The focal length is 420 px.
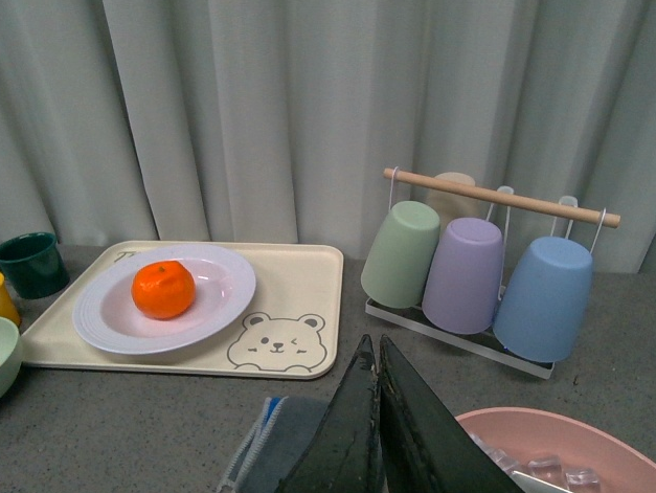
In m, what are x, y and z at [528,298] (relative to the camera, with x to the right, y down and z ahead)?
(0.188, 0.049, 0.386)

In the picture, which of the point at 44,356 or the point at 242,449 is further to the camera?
the point at 44,356

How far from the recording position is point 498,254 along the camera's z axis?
0.401 meters

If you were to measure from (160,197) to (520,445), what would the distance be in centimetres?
56.3

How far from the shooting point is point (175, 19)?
528 mm

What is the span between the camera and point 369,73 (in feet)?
1.707

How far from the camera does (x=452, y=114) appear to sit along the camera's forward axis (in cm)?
56.6

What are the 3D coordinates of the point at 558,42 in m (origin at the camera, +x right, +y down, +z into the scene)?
(0.290, -0.257, 0.522)

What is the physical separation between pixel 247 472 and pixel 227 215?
41.5cm

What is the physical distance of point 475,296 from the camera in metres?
0.414

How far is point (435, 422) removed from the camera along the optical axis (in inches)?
2.77

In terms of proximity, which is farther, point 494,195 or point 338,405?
point 494,195

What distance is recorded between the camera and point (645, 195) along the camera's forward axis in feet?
1.872

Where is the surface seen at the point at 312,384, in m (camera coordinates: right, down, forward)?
(-0.017, 0.149, 0.447)

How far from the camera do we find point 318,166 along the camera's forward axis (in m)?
0.612

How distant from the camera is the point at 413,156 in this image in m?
0.615

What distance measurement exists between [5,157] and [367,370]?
752mm

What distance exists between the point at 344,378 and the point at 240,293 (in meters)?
0.474

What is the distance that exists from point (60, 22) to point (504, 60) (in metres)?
0.545

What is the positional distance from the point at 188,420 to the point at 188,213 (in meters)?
0.346

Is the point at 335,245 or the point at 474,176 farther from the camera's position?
the point at 335,245

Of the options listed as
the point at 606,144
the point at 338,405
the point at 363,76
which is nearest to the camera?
the point at 338,405

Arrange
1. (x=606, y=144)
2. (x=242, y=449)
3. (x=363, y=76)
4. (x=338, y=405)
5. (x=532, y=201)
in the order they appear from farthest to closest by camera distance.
(x=606, y=144) → (x=363, y=76) → (x=532, y=201) → (x=242, y=449) → (x=338, y=405)
